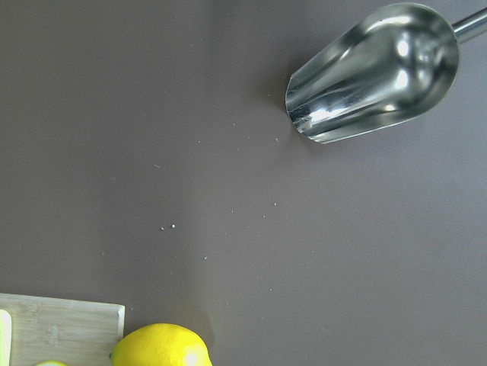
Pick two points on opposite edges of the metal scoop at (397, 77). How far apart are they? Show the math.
Physical size ≈ 9.8 cm
Opposite edges: (359, 23), (422, 113)
Apparent size = √((422 - 359)² + (113 - 23)²) = 110 px
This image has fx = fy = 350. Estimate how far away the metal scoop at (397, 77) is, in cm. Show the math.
Distance = focal length · physical size / apparent size = 350 · 9.8 / 110 = 31.2 cm
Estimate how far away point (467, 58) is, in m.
0.34
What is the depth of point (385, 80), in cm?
31.3
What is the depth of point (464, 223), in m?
0.36
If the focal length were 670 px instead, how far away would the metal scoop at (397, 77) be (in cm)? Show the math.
Distance = focal length · physical size / apparent size = 670 · 9.8 / 110 = 59.7 cm
